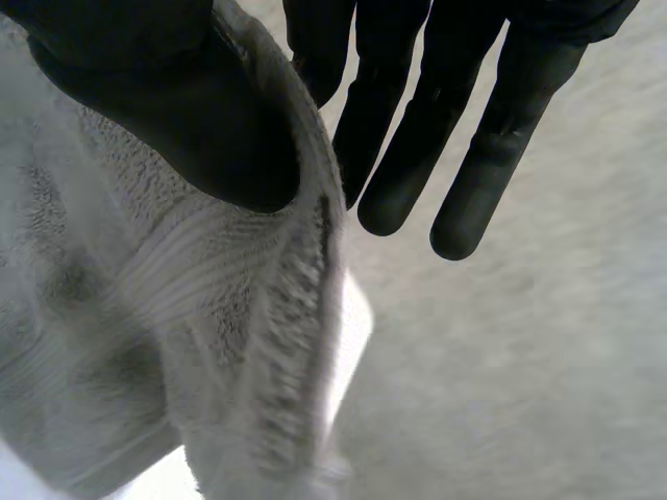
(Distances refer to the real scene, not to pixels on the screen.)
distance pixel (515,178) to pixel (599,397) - 424mm
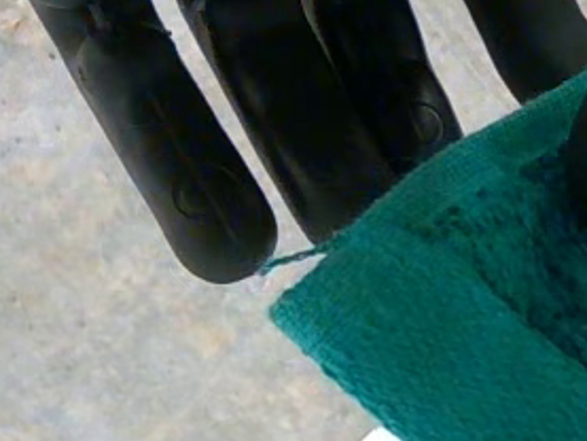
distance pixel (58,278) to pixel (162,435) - 143mm
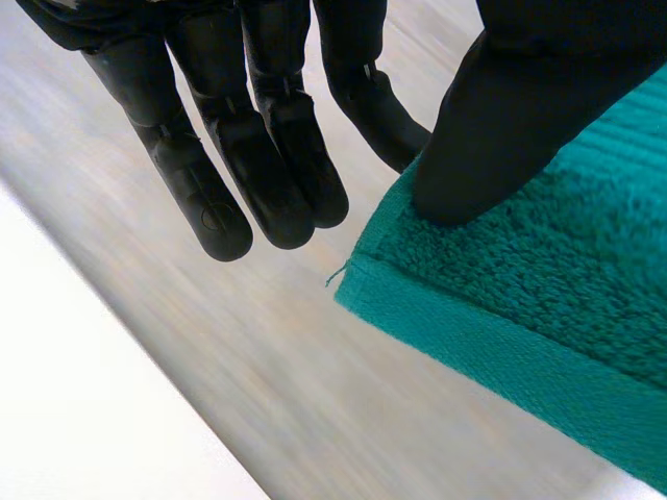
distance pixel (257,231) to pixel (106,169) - 249mm
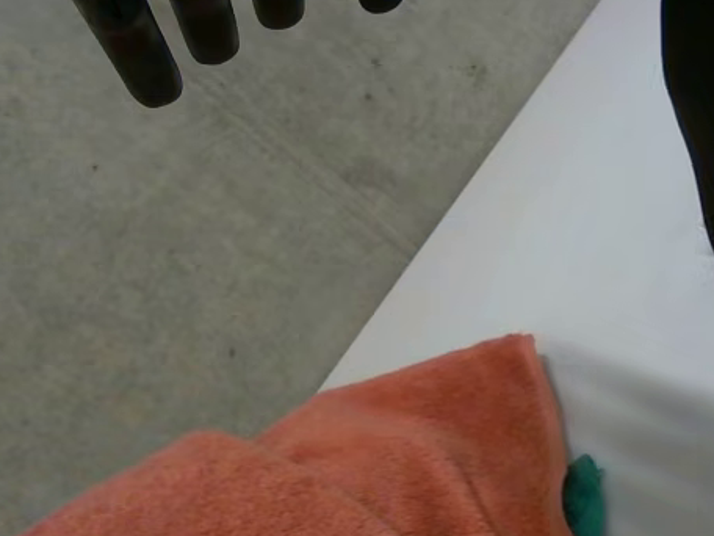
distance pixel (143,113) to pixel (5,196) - 146mm
